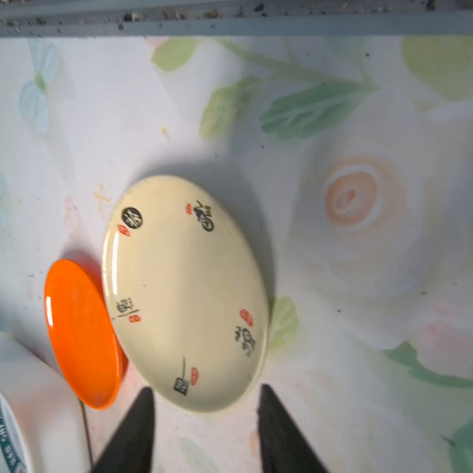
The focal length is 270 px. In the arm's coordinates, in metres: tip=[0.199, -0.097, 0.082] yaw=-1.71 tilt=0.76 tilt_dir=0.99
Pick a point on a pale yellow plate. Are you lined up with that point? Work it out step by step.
Pale yellow plate: pixel (184, 286)
Where the gripper would land if lowered straight down: (285, 325)
Gap right in the picture ~ -0.076 m
Gap up in the picture ~ 0.007 m
Picture right, in the arm's axes = (cos(yaw), sin(yaw)) = (cos(-1.71), sin(-1.71)) = (-0.139, -0.990)
Picture up, in the arm's axes = (-sin(yaw), cos(yaw)) = (0.990, -0.139)
Move = gap right * picture right + gap up * picture up = -0.076 * (-0.139, -0.990) + 0.007 * (0.990, -0.139) = (0.017, 0.074) m
New position = tip + move = (0.199, -0.097) + (0.017, 0.074) = (0.216, -0.023) m
Distance to move = sqrt(0.017**2 + 0.074**2) = 0.076 m
Lined up (within 0.02 m)? 0.076 >= 0.02, so no
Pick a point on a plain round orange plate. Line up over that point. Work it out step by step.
Plain round orange plate: pixel (79, 324)
Where the gripper would land if lowered straight down: (285, 325)
Gap right in the picture ~ -0.238 m
Gap up in the picture ~ -0.066 m
Picture right, in the arm's axes = (cos(yaw), sin(yaw)) = (cos(-1.71), sin(-1.71)) = (-0.139, -0.990)
Picture up, in the arm's axes = (-sin(yaw), cos(yaw)) = (0.990, -0.139)
Move = gap right * picture right + gap up * picture up = -0.238 * (-0.139, -0.990) + (-0.066) * (0.990, -0.139) = (-0.032, 0.245) m
New position = tip + move = (0.199, -0.097) + (-0.032, 0.245) = (0.167, 0.148) m
Distance to move = sqrt((-0.032)**2 + 0.245**2) = 0.247 m
Lined up already (within 0.02 m)? 0.247 >= 0.02, so no
